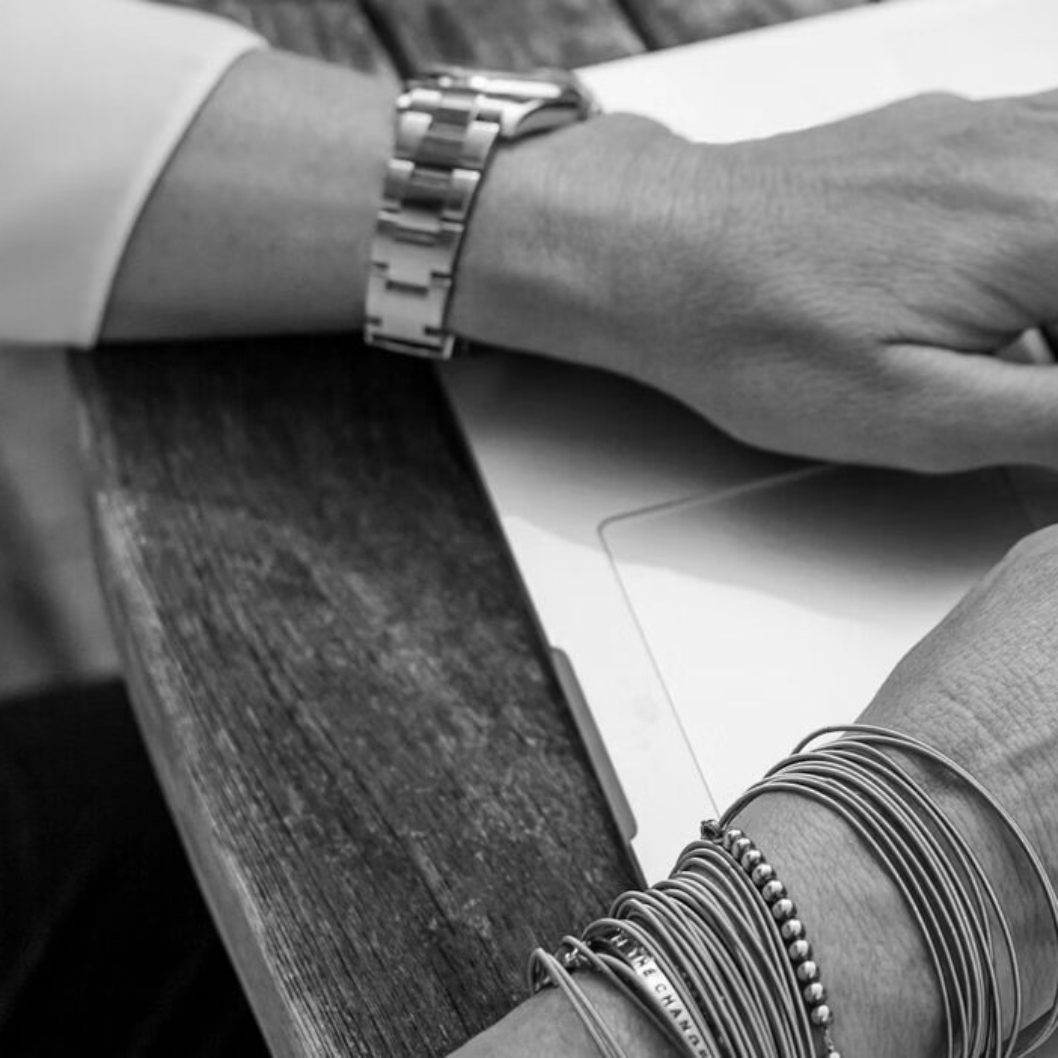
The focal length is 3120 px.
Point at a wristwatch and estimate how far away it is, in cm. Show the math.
Position in the image: (448, 190)
Endpoints: (374, 344), (502, 74)
Size in pixels = sqrt((502 - 374)**2 + (344 - 74)**2) = 299 px
Actual size ~ 6.4 cm
Distance from the camera = focal length * actual size / size in pixels = 3120 * 6.4 / 299 = 66.8 cm
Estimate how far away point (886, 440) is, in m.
0.645
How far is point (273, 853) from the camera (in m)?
0.607
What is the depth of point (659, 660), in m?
0.626
